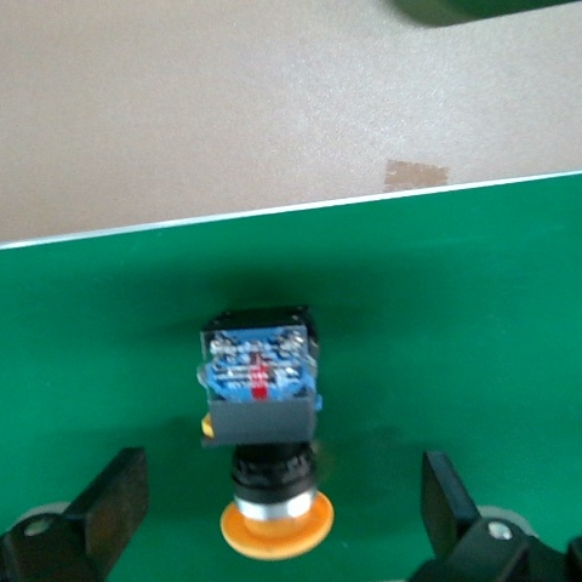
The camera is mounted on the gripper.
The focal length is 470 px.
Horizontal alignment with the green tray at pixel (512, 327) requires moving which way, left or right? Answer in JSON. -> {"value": "right"}
